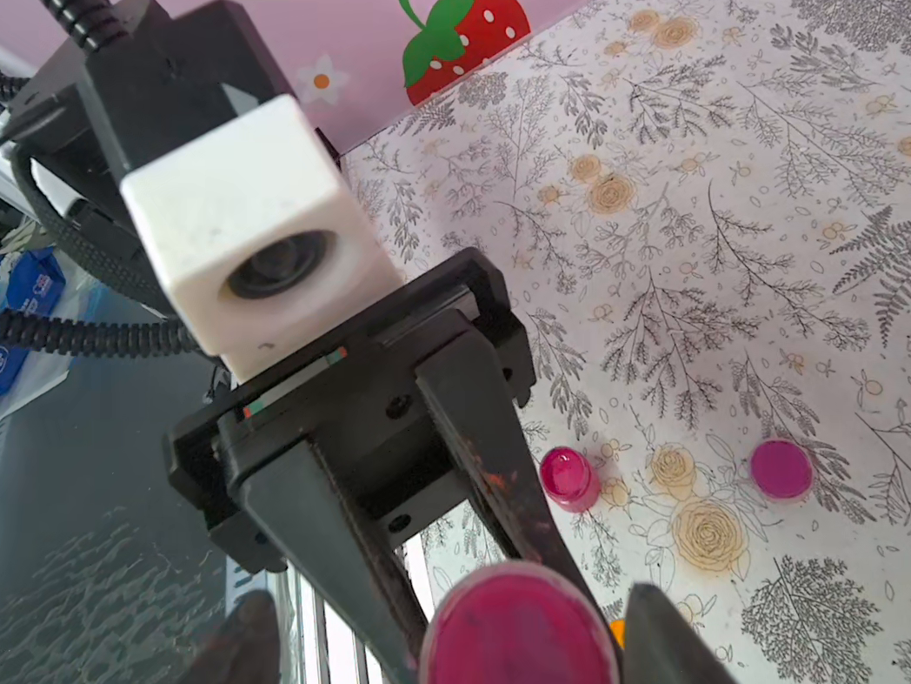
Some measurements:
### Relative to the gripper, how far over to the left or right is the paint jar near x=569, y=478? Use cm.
Right by 7.5 cm.

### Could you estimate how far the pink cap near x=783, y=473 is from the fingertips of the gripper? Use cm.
30.8 cm.

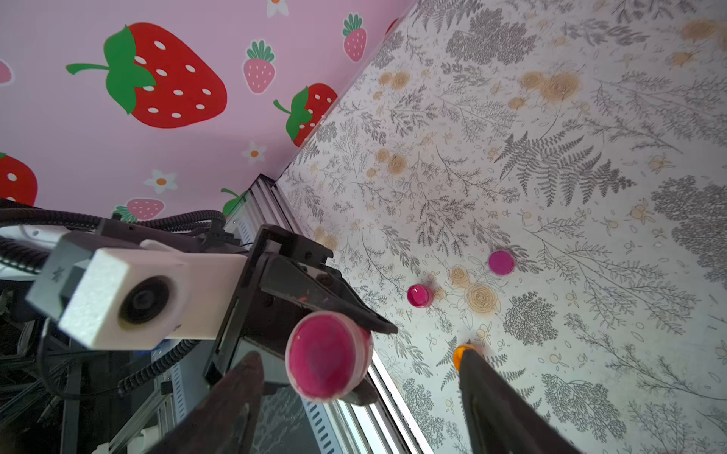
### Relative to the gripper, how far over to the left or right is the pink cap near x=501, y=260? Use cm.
Right by 19.2 cm.

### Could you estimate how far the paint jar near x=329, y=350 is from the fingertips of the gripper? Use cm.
1.6 cm.

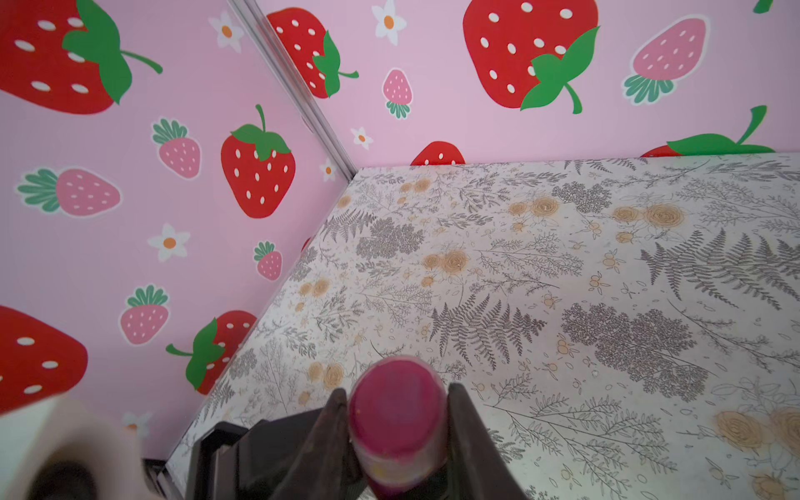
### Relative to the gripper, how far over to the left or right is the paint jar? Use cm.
Right by 0.6 cm.

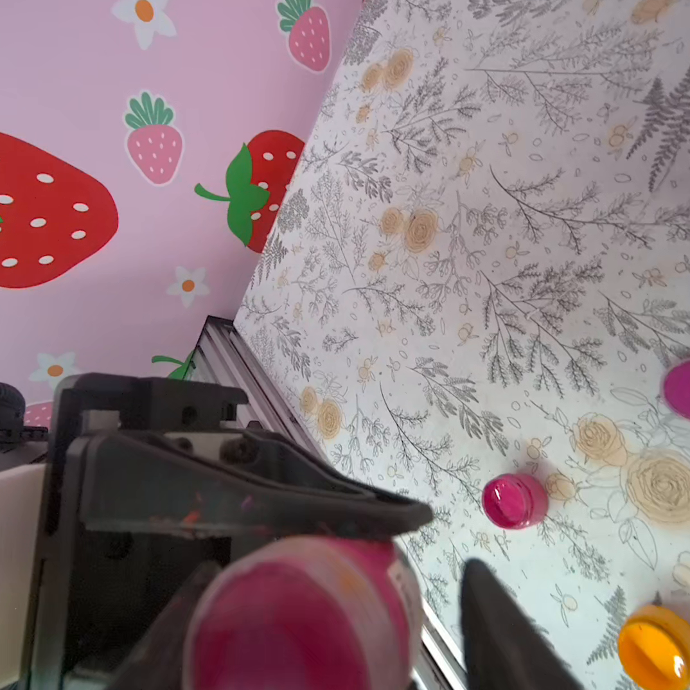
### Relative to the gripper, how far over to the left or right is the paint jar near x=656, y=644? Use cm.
Right by 16.4 cm.

